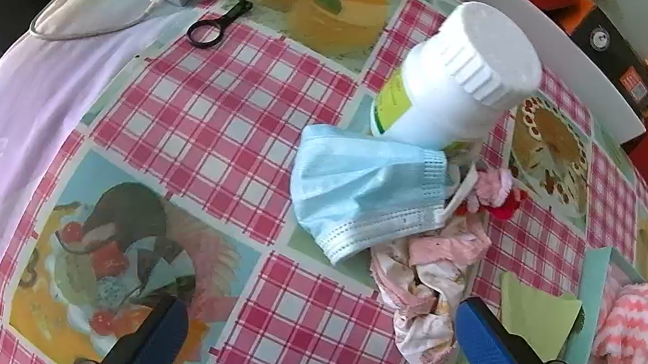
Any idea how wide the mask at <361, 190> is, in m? approx. 0.05 metres
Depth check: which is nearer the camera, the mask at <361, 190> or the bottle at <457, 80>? the bottle
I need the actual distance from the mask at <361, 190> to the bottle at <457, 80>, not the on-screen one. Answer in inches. approx. 3 inches
